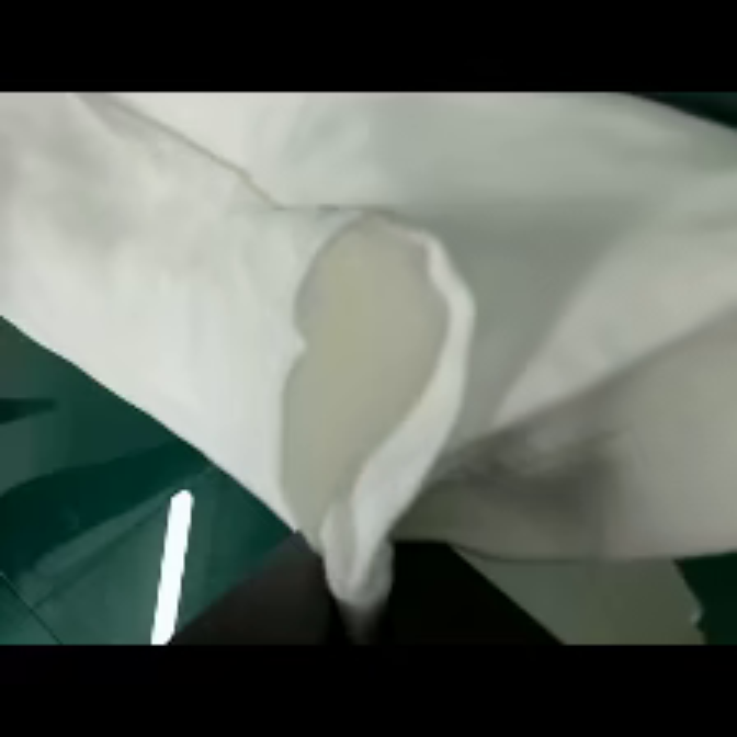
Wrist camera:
Input: What distance is point (304, 593) from the camera at in centimetres? Format: JSON
Output: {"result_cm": 11.9}
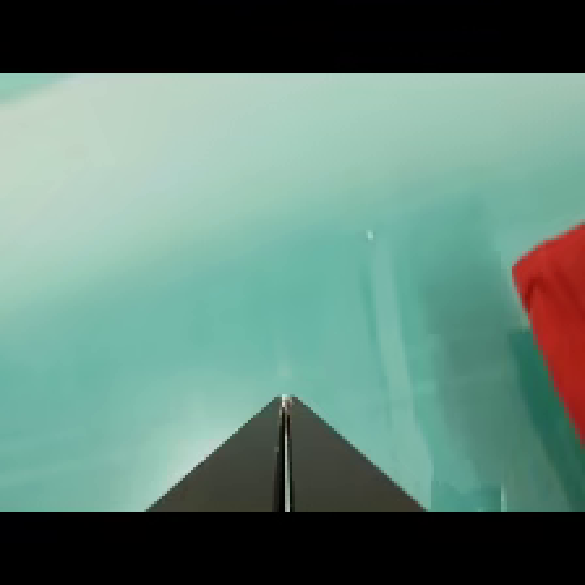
Input: What distance is point (359, 220) from the camera at in centimetres? Format: JSON
Output: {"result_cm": 45.9}
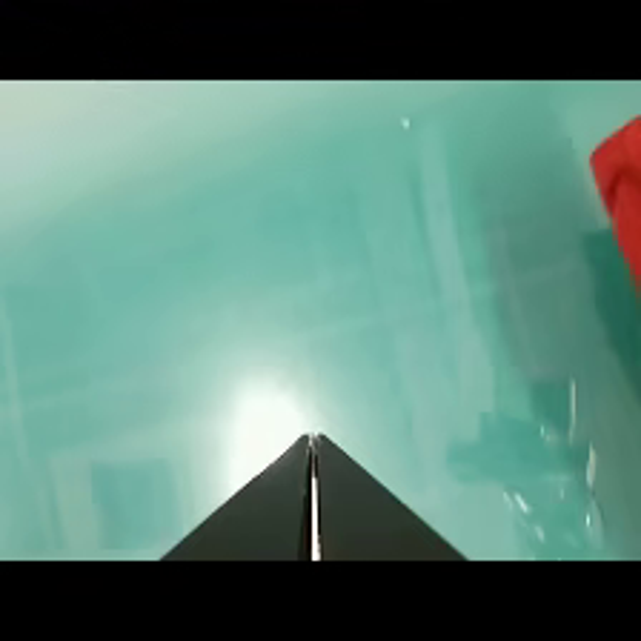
Input: What distance is point (138, 399) from the camera at in centimetres? Format: JSON
Output: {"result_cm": 43.4}
